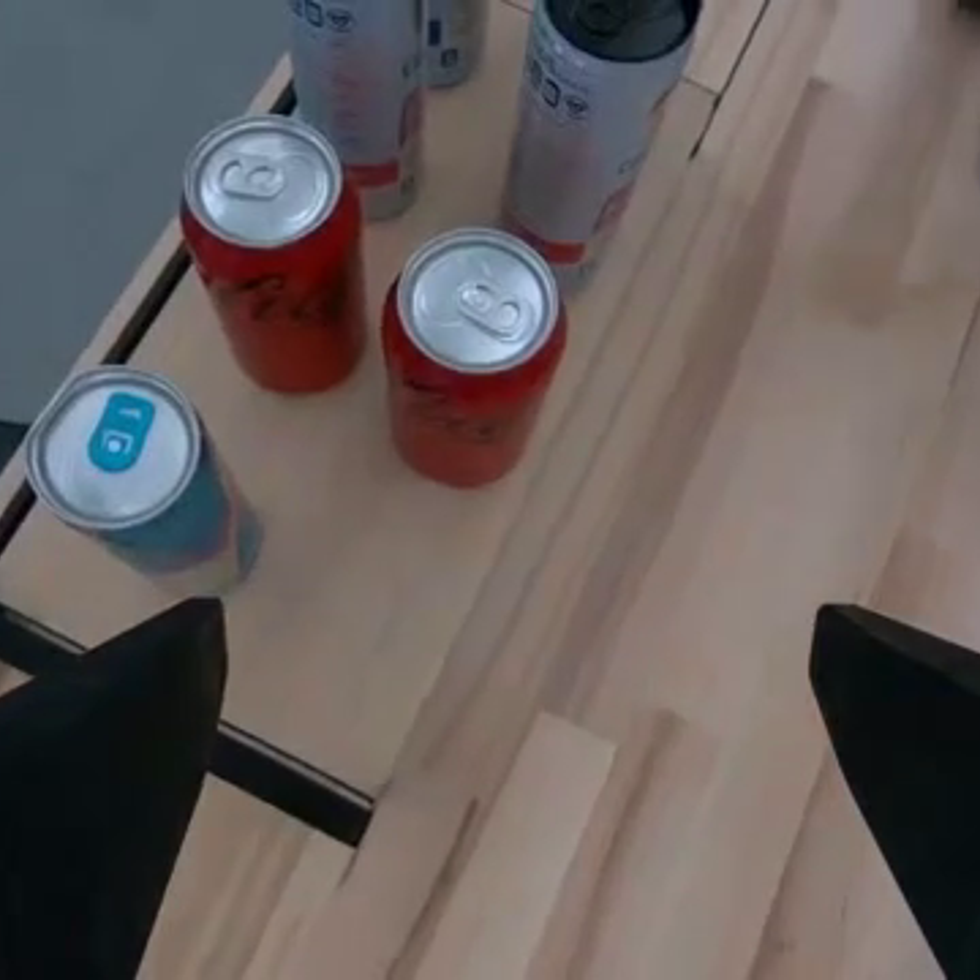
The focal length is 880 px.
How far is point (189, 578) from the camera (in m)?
0.338
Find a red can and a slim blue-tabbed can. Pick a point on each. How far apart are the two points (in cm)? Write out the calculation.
Red can: pixel (268, 208), depth ≈ 30.2 cm
Slim blue-tabbed can: pixel (126, 475), depth ≈ 26.3 cm
Offset in the image plane ≈ 9.8 cm
Depth offset = 30.2 − 26.3 = 3.9 cm
Straight-line distance = √(offset in the image plane² + depth offset²) = √(9.8² + 3.9²) = 10.5 cm
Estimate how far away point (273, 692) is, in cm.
37.5
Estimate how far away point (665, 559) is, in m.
0.448
